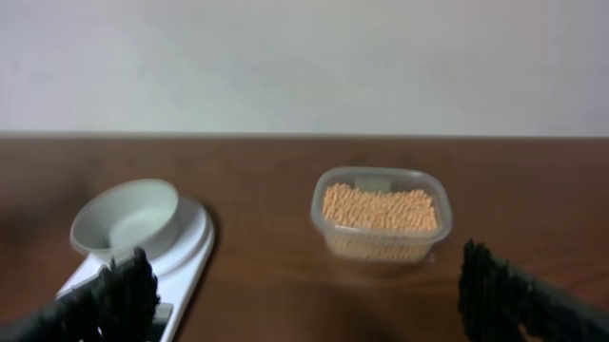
### Current distance from fingertips to the white scale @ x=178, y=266? Round it. Reply in plain English.
Measured at the fingertips, my distance to the white scale is 31 cm.

### Is the bowl @ x=356, y=241 within a radius of 12 cm around the gripper fingertips?
no

